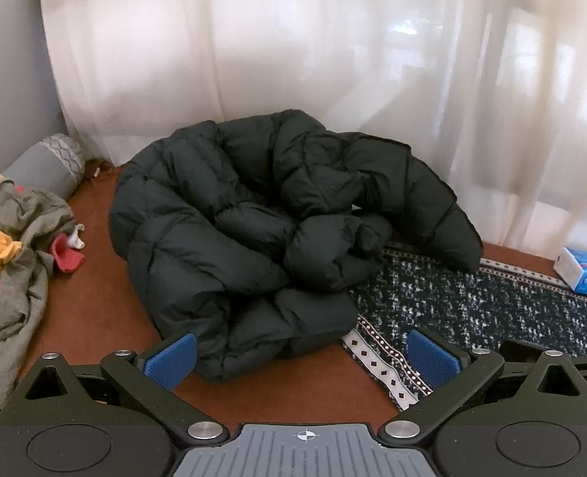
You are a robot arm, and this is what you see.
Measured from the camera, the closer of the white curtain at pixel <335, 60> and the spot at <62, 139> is the white curtain at pixel <335, 60>.
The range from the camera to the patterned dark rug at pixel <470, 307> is 49.4 centimetres.
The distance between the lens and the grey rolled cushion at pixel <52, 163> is 65.0 centimetres.
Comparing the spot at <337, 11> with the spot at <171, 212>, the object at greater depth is the spot at <337, 11>.
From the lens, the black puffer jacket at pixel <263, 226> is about 43.2 centimetres away.
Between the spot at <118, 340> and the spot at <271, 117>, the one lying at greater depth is the spot at <271, 117>.
